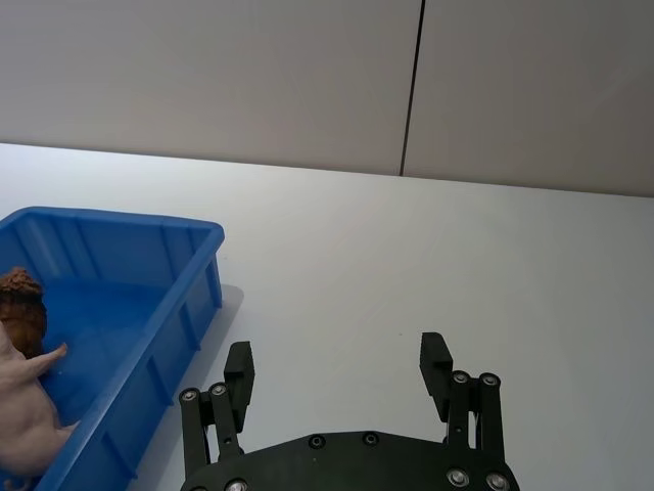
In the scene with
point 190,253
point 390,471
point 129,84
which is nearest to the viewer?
point 390,471

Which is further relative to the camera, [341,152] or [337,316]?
[341,152]

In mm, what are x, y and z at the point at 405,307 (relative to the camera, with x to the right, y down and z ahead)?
(69, 53, 346)

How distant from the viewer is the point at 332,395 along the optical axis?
0.277 meters

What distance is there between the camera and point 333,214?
464 millimetres

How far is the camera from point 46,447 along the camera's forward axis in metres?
0.216

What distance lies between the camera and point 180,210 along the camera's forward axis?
1.532 feet

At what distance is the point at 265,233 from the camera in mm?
432

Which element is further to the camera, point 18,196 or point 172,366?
point 18,196

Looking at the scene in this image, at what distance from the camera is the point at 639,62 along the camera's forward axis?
1.409 feet

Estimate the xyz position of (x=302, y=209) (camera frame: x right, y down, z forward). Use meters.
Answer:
(-0.026, -0.043, 0.472)

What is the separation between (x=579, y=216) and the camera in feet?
1.526

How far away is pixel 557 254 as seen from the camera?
408 mm

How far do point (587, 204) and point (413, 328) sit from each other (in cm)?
31.8

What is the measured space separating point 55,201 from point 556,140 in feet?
2.001

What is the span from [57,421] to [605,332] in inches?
15.52

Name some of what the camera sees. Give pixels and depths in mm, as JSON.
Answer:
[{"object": "box", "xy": [154, 358], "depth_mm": 234}]

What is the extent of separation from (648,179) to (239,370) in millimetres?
571
